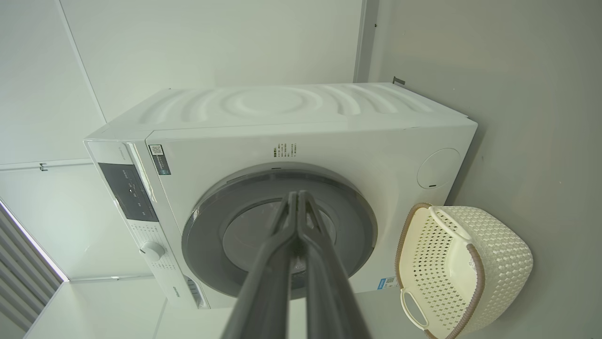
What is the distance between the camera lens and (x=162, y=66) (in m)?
0.914

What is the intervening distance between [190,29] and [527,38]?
0.994 metres

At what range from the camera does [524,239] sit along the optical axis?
434 mm

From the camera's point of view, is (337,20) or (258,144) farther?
(337,20)

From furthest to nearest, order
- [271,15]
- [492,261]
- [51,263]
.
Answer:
[51,263], [271,15], [492,261]

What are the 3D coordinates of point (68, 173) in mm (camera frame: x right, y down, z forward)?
(-1043, 27, 1021)

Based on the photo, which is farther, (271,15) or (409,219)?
(271,15)

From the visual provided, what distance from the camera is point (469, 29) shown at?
0.545 m

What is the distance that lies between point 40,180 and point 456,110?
1642 mm

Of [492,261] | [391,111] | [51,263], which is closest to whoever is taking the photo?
[492,261]

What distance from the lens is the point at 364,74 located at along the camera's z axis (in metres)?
1.037

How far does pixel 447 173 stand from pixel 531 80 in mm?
237

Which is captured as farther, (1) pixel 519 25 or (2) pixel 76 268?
(2) pixel 76 268

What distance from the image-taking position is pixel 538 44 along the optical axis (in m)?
0.390

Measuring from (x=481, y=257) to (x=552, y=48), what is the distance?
1.239ft

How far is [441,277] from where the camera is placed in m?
0.623

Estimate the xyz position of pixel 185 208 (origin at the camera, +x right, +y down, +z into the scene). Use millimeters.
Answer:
(-243, 88, 498)

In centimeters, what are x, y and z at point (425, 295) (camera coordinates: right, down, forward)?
(33.3, 33.3, 59.4)

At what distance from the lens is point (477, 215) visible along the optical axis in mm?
467

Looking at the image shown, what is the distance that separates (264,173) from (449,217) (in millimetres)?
375

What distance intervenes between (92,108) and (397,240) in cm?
123.2

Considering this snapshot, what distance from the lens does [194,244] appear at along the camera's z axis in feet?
1.594

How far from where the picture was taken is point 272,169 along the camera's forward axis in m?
0.444
